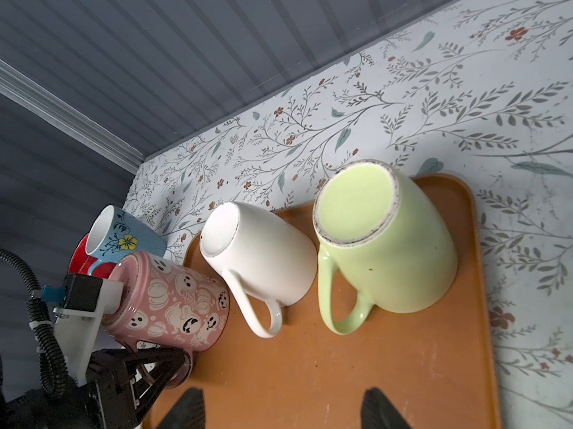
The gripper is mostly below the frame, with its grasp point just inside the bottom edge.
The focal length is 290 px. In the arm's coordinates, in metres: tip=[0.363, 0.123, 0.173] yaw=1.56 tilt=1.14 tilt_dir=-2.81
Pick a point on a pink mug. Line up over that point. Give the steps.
Pink mug: at (171, 306)
Spot straight below the gripper: (418, 422)
Offset right in the picture ≈ -0.209 m
Offset up in the picture ≈ 0.100 m
Picture right, in the arm's axes = (cos(yaw), sin(yaw)) = (cos(1.56), sin(1.56)) = (0.011, 1.000)
Picture up, in the arm's axes = (-sin(yaw), cos(yaw)) = (-1.000, 0.011)
Move = offset right * picture right + offset up * picture up = -0.209 * (0.011, 1.000) + 0.100 * (-1.000, 0.011) = (-0.102, -0.208) m
New position = tip + move = (0.363, 0.123) + (-0.102, -0.208) = (0.261, -0.085) m
Length of the move = sqrt((-0.102)^2 + (-0.208)^2) = 0.232 m
Lined up before the move (within 0.02 m)? 0.232 >= 0.02, so no
